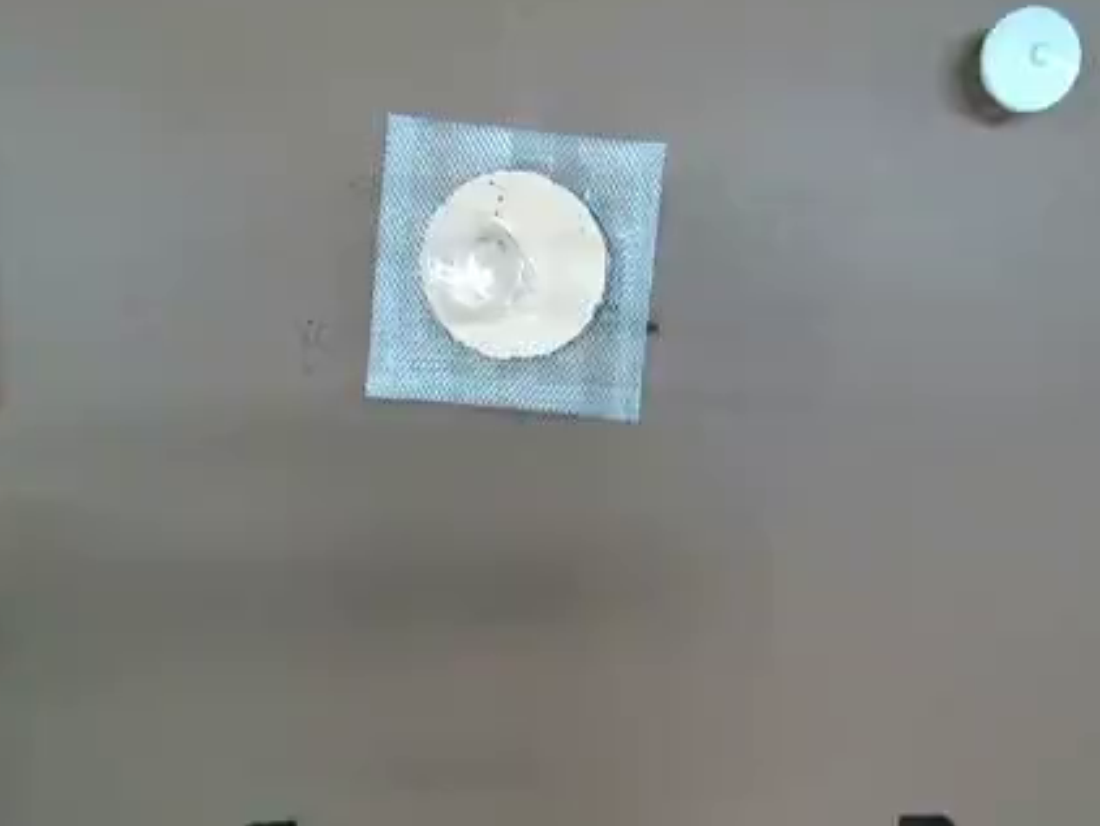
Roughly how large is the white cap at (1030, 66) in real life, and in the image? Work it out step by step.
Actual size ≈ 5.1 cm
Endpoints: (1030, 6), (1030, 110)
Size in the image = 110 - 6 = 104 px
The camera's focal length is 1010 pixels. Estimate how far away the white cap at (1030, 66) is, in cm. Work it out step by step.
Depth = focal length · actual size / size in the image = 1010 · 5.1 / 104 = 49.5 cm
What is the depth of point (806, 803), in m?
0.631
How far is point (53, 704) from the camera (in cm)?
63.1
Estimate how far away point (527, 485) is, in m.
0.602
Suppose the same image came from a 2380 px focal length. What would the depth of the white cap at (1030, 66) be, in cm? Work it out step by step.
Depth = focal length · actual size / size in the image = 2380 · 5.1 / 104 = 116.7 cm
